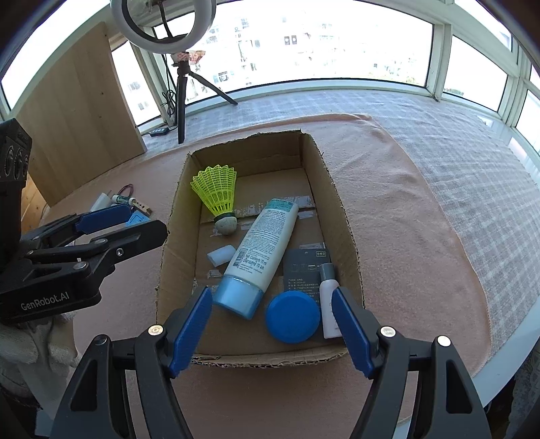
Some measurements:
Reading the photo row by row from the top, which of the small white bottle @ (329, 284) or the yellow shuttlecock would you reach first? The yellow shuttlecock.
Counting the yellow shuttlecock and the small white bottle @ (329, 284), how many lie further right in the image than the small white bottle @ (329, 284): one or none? None.
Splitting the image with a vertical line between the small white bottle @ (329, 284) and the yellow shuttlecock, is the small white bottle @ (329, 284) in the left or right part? Right.
